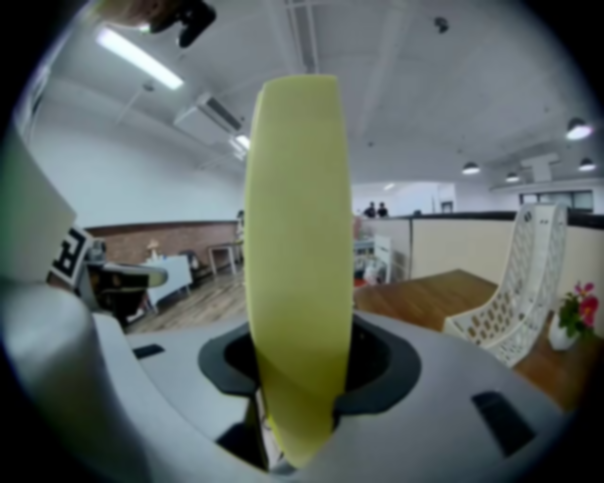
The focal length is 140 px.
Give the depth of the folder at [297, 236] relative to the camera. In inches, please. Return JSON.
{"estimate_in": 2.3}
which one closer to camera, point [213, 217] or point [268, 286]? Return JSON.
{"estimate": "point [268, 286]"}
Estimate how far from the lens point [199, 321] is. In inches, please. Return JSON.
{"estimate_in": 54.3}
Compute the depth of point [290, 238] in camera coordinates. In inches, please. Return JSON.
{"estimate_in": 2.3}
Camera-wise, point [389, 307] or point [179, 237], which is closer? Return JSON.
{"estimate": "point [389, 307]"}
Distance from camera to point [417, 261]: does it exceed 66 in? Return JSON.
{"estimate": false}
